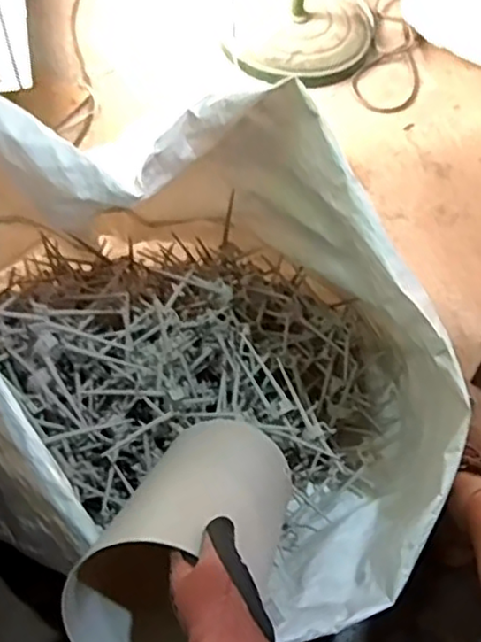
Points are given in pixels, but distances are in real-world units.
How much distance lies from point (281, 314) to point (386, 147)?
2.708ft

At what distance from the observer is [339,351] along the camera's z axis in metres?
1.027

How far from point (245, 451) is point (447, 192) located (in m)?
1.160

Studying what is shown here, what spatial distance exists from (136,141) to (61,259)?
1.038 feet

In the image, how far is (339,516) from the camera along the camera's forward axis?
0.893 m

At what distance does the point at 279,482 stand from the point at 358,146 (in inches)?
46.74

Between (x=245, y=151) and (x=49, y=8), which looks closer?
(x=245, y=151)

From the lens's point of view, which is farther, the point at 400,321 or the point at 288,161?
the point at 288,161

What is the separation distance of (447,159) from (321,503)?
3.471ft

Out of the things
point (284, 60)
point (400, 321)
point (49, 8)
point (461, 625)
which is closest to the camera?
point (400, 321)

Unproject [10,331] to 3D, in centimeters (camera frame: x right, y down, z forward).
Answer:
(-30.5, 2.1, 91.0)

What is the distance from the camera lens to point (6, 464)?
0.669m

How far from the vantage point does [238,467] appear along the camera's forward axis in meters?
0.614

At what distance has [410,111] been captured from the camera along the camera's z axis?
1.792 m

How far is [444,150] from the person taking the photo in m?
1.711

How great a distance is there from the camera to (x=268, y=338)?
103.9 cm

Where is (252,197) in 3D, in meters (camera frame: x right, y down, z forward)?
(0.019, -0.164, 0.984)

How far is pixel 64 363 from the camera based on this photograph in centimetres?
95.7

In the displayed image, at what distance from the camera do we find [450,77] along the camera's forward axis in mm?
1872

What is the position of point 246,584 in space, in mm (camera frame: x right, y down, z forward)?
(4, 181, 428)

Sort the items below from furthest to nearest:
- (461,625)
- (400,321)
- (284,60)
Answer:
1. (284,60)
2. (461,625)
3. (400,321)

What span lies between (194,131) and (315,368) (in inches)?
15.92
